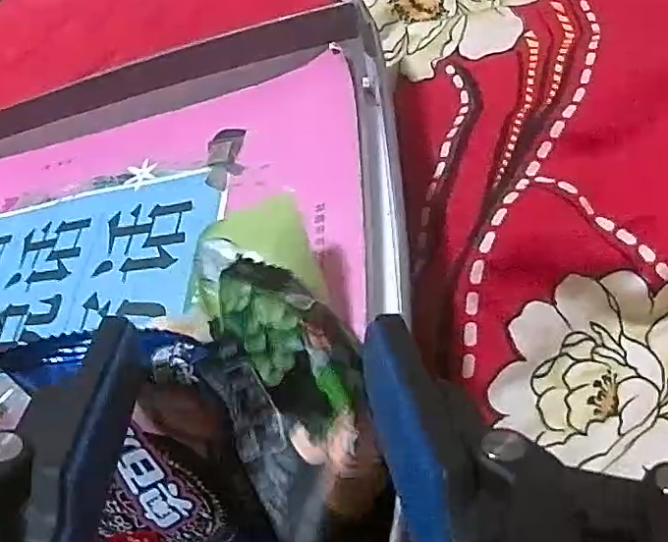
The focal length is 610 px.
For the point at (376, 205) and the point at (327, 449), how much farther from the camera is the first in centimeters? Return JSON.
=> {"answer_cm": 9.0}
What distance is the point at (147, 190) from the camera at in centimeters? Return JSON.
=> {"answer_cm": 24.9}
What's the z-distance of the point at (56, 77) from the camera in centimeters? Return JSON.
=> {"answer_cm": 36.6}
I want to know how far the point at (103, 458) is from the point at (327, 449). [centimeters] Return JSON.
=> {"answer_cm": 4.3}
Camera-to-point at (74, 299) range in centimeters? Return JSON.
=> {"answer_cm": 22.1}
distance from camera to the point at (103, 458) in centimeters? Return JSON.
=> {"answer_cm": 8.3}
The point at (660, 79) is how far from the camera in centimeters? Return JSON.
=> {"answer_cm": 18.7}
